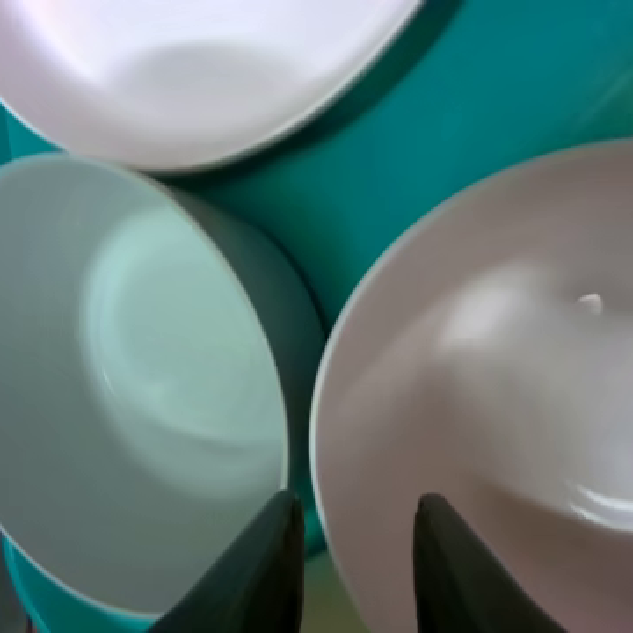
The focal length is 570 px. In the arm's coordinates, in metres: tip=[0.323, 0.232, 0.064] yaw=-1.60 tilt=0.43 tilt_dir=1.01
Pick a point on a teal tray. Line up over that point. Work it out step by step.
Teal tray: pixel (510, 80)
Going straight down, the gripper lands at: (428, 418)
Gap right in the picture ~ 0.013 m
Gap up in the picture ~ 0.079 m
Picture right, in the arm's axes = (cos(yaw), sin(yaw)) = (cos(-1.60), sin(-1.60)) = (-0.029, -1.000)
Picture up, in the arm's axes = (-sin(yaw), cos(yaw)) = (1.000, -0.029)
Move = gap right * picture right + gap up * picture up = 0.013 * (-0.029, -1.000) + 0.079 * (1.000, -0.029) = (0.079, -0.015) m
Target = tip + move = (0.323, 0.232) + (0.079, -0.015) = (0.402, 0.217) m
Distance to move = sqrt(0.079**2 + (-0.015)**2) = 0.080 m
Lined up before the move (within 0.02 m)? 0.080 >= 0.02, so no
